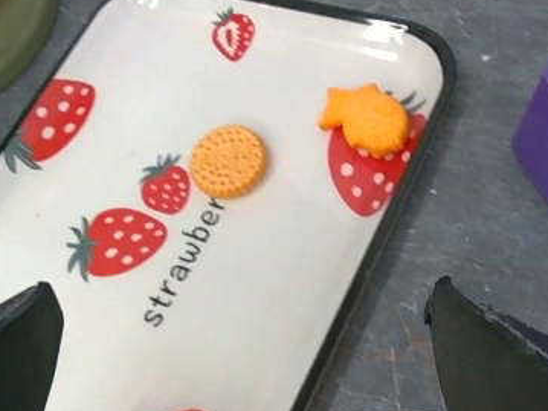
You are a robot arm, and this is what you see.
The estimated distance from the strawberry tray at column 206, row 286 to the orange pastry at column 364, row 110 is 13.5 centimetres.
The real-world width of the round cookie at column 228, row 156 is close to 4.7 centimetres.
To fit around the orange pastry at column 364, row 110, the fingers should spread 3.6 centimetres.
